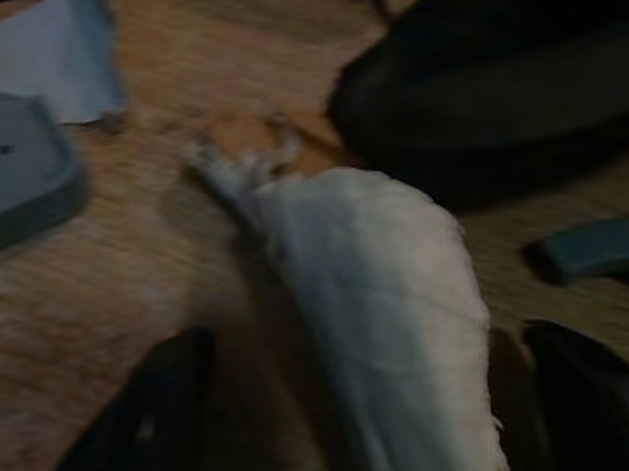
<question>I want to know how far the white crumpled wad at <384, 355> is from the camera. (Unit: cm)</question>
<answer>Around 8.6 centimetres</answer>
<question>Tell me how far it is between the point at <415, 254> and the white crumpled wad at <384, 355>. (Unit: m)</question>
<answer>Around 0.015 metres</answer>
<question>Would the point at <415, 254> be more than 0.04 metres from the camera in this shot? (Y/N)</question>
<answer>Y</answer>
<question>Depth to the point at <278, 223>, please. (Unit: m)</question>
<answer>Around 0.104 metres</answer>
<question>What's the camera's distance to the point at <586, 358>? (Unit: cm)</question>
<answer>Around 10.6 centimetres</answer>
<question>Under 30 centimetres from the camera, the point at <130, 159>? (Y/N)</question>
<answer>Y</answer>
